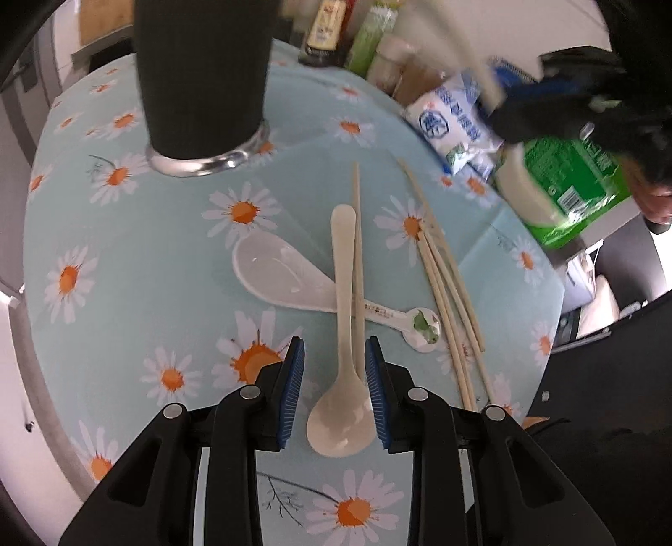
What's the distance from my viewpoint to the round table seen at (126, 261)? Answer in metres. The camera is 0.131 metres from the round table seen at (126, 261).
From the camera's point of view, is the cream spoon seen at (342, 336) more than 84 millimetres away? yes
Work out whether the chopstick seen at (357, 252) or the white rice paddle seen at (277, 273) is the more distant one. The chopstick sits farther back.
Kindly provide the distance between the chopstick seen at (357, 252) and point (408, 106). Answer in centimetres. roughly 25.9 centimetres
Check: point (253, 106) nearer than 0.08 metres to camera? no
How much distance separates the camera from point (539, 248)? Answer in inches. Roughly 10.2 inches from the viewpoint.
